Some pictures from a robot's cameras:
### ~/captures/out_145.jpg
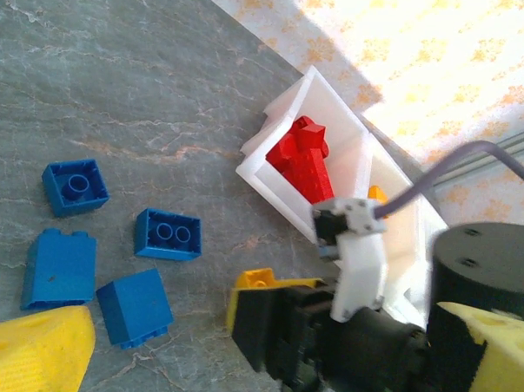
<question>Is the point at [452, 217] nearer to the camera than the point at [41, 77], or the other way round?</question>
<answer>The point at [41, 77].</answer>
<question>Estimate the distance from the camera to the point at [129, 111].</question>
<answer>30.6 cm.</answer>
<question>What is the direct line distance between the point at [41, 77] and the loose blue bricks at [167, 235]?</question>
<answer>16.0 cm.</answer>
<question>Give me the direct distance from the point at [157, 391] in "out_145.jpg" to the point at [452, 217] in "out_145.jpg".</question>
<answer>79.1 cm.</answer>
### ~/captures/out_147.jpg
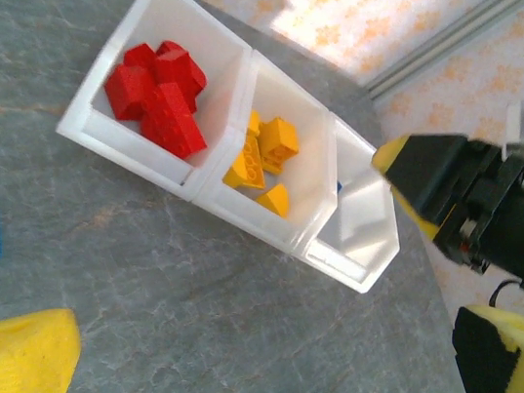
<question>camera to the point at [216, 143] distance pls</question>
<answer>32.8 cm.</answer>
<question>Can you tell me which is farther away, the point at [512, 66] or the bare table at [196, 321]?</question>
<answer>The point at [512, 66].</answer>
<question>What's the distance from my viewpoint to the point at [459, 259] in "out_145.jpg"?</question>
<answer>14.2 cm.</answer>
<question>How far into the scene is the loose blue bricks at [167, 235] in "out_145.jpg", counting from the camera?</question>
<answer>26.5 cm.</answer>
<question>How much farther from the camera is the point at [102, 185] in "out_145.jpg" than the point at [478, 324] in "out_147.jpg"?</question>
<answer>15.6 cm.</answer>
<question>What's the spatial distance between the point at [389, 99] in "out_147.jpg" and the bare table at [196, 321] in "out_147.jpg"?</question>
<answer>67.4 cm.</answer>
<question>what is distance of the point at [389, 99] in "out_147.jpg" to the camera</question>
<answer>82.2 cm.</answer>
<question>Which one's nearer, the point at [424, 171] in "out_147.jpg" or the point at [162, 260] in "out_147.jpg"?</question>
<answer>The point at [424, 171] in "out_147.jpg".</answer>
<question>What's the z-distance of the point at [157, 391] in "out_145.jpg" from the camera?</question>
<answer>23.2 cm.</answer>
